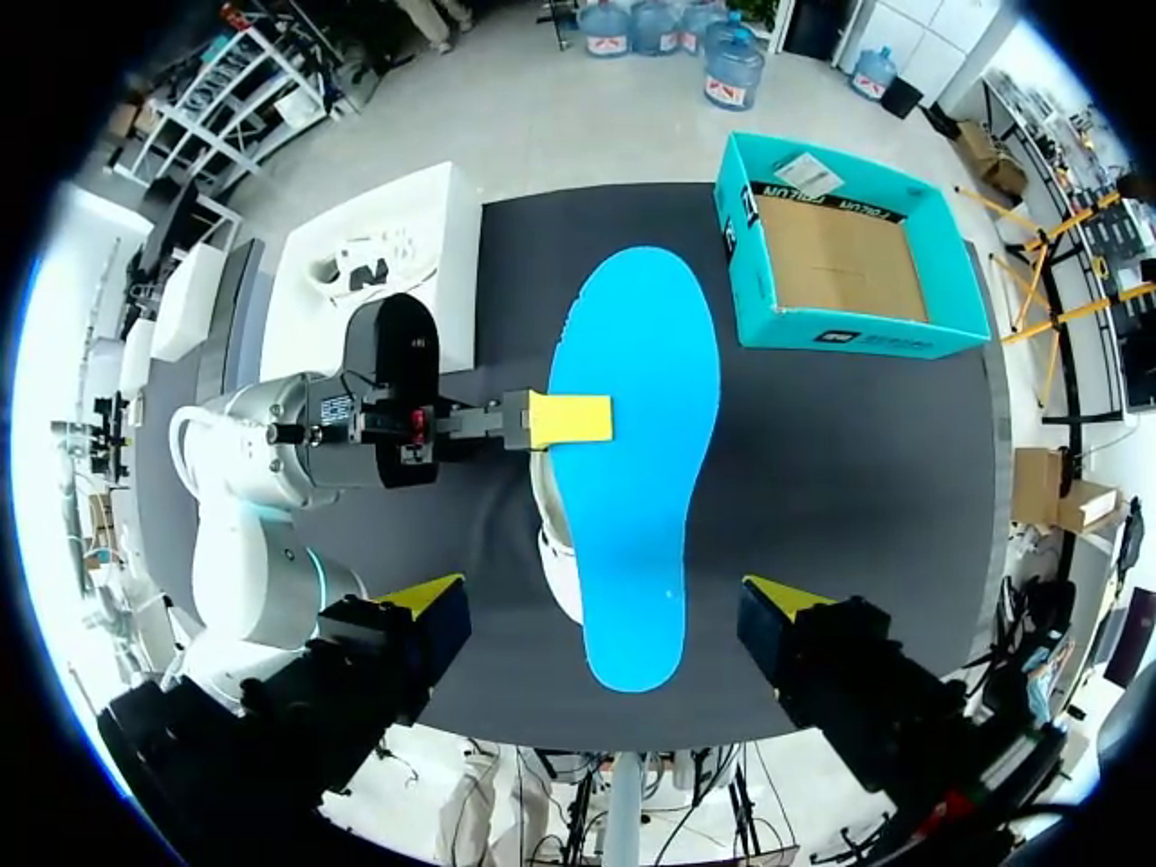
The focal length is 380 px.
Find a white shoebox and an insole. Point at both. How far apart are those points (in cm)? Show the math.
White shoebox: at (416, 226), depth: about 49.6 cm
Insole: at (636, 344), depth: about 18.7 cm
Offset in the image plane: about 45.1 cm
Depth offset = 49.6 - 18.7 = 30.9 cm
Straight-line distance = sqrt(offset in the image plane^2 + depth offset^2) = sqrt(45.1^2 + 30.9^2) = 54.7 cm
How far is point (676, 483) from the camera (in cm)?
18.6
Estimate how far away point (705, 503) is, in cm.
51.4
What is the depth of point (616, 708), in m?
0.518
